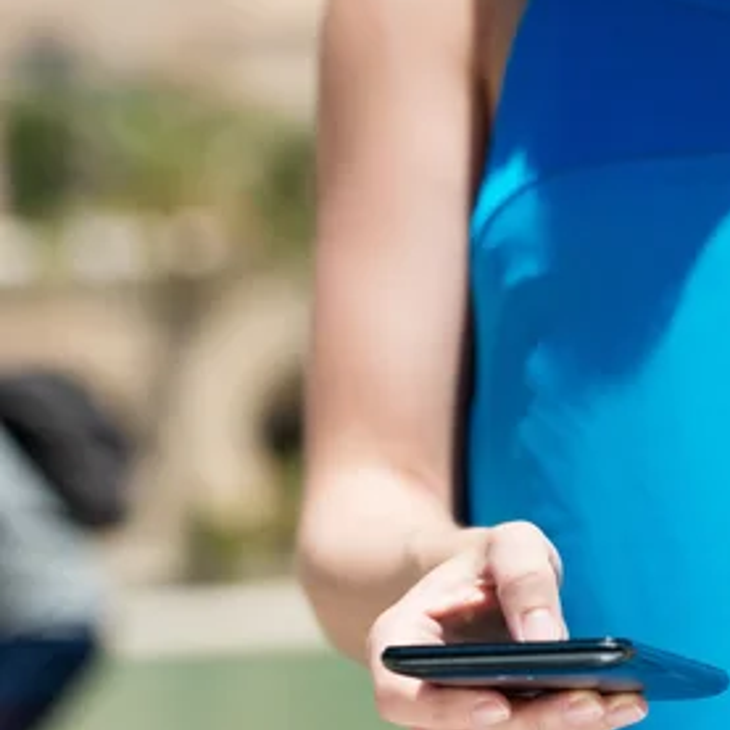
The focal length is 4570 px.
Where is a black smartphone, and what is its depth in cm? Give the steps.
Position in the image: (560, 668)
Opposite edges: (383, 660), (728, 678)
Apparent size = sqrt((728 - 383)**2 + (678 - 660)**2) = 345 px
True size ~ 13.0 cm
Distance = focal length * true size / apparent size = 4570 * 13.0 / 345 = 172.2 cm
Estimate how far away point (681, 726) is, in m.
1.856
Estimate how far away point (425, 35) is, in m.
1.956
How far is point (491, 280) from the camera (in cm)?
191.5
